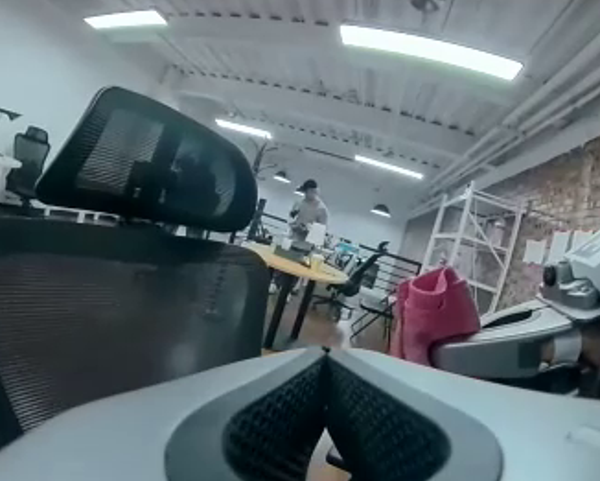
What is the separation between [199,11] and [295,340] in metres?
3.58

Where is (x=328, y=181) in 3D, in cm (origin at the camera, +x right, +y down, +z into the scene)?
(48.0, -100.3, 463.6)

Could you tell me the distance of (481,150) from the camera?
2986 mm

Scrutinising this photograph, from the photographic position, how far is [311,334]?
2.75m

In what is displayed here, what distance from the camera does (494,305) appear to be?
222.7cm

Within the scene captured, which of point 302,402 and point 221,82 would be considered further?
point 221,82

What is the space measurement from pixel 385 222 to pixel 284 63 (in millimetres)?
2896

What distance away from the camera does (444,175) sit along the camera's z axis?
3968 millimetres

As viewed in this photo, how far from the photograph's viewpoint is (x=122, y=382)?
0.29 metres

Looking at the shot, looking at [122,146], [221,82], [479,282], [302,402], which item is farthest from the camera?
[221,82]

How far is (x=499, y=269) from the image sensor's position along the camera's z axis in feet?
7.59

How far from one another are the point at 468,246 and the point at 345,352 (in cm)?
311.1

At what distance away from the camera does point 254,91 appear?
395.1cm

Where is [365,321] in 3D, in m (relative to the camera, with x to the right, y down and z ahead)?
(0.781, 0.993, 3.275)

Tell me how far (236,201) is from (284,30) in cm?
273.9

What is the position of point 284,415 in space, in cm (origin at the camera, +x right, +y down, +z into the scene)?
(-0.6, 5.9, 8.6)

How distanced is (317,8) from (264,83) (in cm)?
205.6

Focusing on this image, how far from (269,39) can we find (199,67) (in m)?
2.09

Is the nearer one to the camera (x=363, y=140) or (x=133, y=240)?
(x=133, y=240)

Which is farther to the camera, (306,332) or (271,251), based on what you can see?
(306,332)

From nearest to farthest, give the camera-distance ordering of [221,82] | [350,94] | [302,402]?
[302,402], [350,94], [221,82]

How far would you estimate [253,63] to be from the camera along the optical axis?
10.988ft

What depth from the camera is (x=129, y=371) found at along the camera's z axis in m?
0.30
